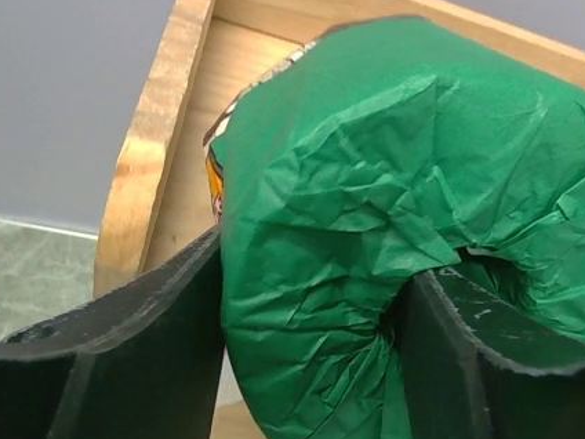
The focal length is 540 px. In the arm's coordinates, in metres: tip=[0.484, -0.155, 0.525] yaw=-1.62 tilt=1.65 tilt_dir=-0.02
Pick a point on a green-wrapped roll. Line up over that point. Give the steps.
Green-wrapped roll: pixel (449, 213)
Going straight down, the gripper lands at: (314, 238)
Error right in the picture: about 0.013 m
Error up in the picture: about -0.022 m, ignoring height (the point only appears above the landing spot because of the viewpoint)
Picture right, in the arm's axes = (cos(yaw), sin(yaw)) = (cos(-1.62), sin(-1.62)) = (-0.049, -0.999)
Picture up, in the arm's axes = (-sin(yaw), cos(yaw)) = (0.999, -0.049)
Move = error right * picture right + error up * picture up = 0.013 * (-0.049, -0.999) + (-0.022) * (0.999, -0.049) = (-0.023, -0.012) m
Target = tip + move = (0.484, -0.155) + (-0.023, -0.012) = (0.461, -0.167) m
Distance to move = sqrt((-0.023)^2 + (-0.012)^2) = 0.026 m
Lined up to begin with (within 0.02 m)? 0.026 >= 0.02, so no
